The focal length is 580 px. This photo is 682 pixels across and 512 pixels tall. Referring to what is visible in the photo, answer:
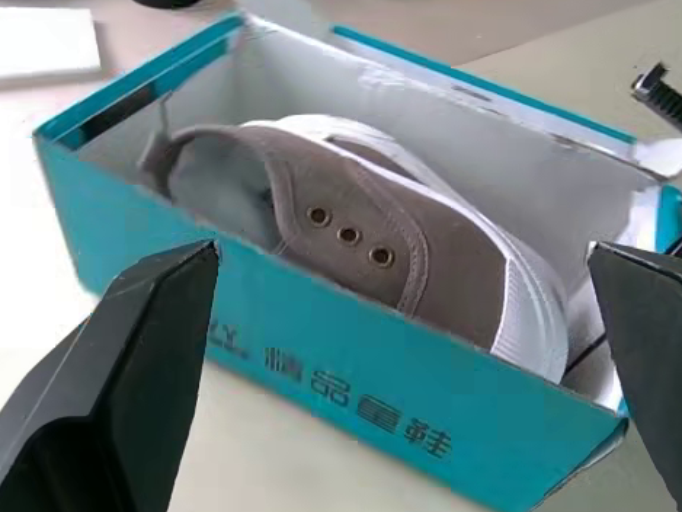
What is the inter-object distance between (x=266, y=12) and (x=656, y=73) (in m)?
0.162

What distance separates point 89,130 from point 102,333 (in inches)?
5.65

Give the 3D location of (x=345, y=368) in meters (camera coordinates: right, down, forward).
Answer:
(0.001, 0.037, 0.187)

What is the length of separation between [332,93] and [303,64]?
18 millimetres

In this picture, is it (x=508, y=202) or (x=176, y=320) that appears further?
(x=508, y=202)

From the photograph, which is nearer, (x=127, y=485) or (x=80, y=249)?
(x=127, y=485)

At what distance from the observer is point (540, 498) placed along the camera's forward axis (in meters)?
0.183

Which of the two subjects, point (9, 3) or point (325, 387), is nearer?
point (325, 387)

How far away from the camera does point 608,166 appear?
223 millimetres

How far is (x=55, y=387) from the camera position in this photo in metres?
0.063

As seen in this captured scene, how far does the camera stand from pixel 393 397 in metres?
0.185

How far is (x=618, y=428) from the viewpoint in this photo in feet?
0.477

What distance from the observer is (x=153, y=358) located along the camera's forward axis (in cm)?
7.3

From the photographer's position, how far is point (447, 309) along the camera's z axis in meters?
0.195

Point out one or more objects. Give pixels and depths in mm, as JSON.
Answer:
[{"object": "shoes", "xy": [372, 239], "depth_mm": 198}]

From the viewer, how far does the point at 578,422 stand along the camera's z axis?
0.151 m

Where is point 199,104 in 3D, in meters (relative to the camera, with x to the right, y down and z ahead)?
(-0.059, -0.063, 0.236)

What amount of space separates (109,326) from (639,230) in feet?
0.673
